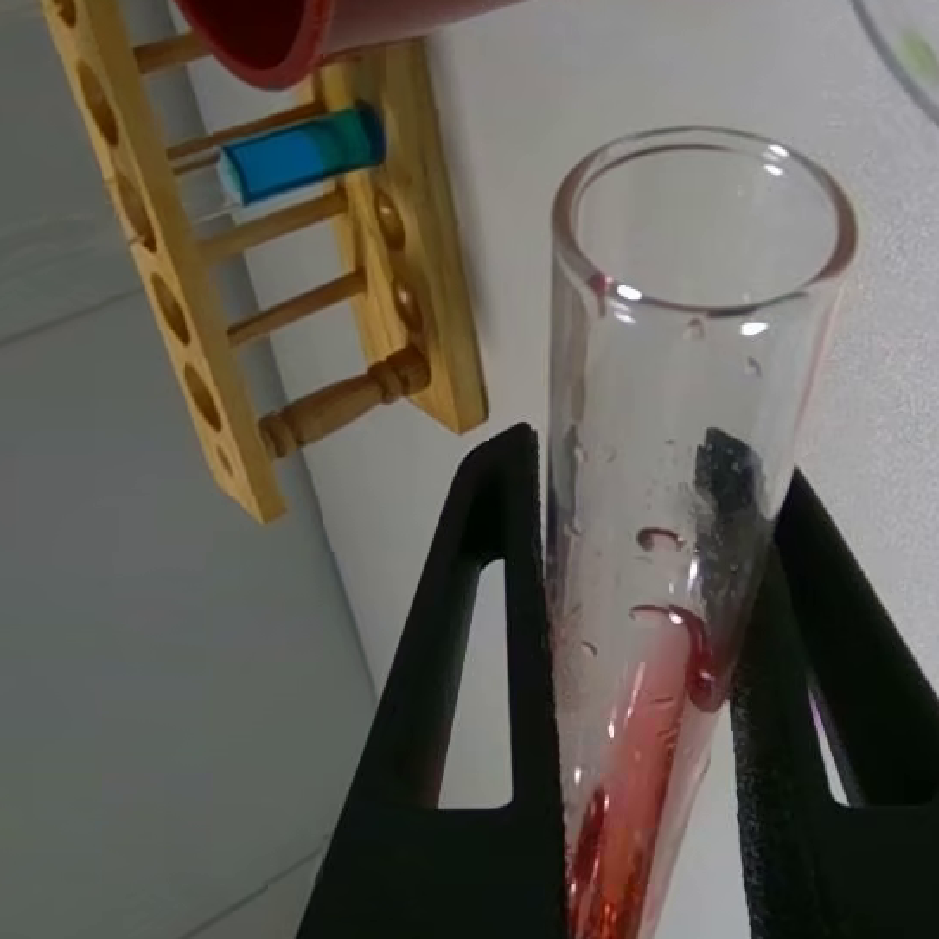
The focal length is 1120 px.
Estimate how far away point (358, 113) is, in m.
0.33
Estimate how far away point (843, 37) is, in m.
0.19
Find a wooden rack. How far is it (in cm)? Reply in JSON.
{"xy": [386, 204], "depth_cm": 35.2}
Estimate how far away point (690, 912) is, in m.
0.43
